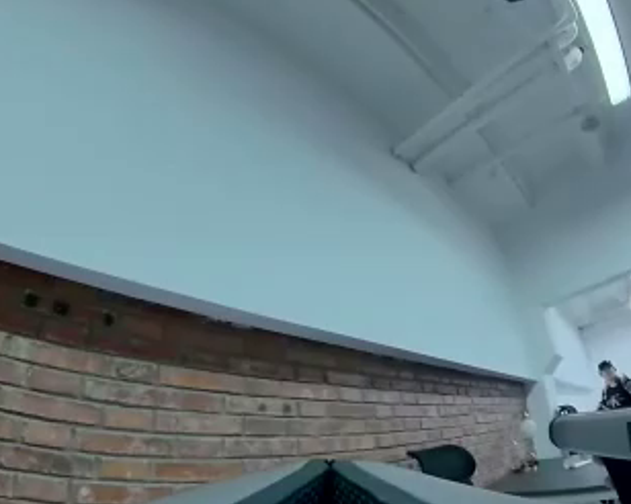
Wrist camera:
The spot at pixel (316, 42) appears at a camera distance of 6.3 ft.
The camera's distance to the spot at pixel (464, 205) comes out to 9.9 ft.
The spot at pixel (509, 453) lies at a distance from the spot at pixel (464, 205) of about 7.8 ft.
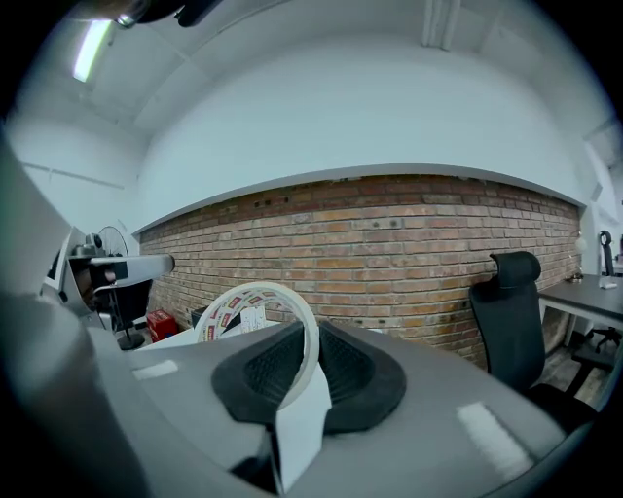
The spot at pixel (276, 174) appears at a camera distance of 2.2 ft.
The camera's distance to the spot at pixel (291, 264) comes out to 2.6 ft.
The spot at pixel (276, 174) lies at a distance from the spot at pixel (420, 297) of about 3.1 ft.
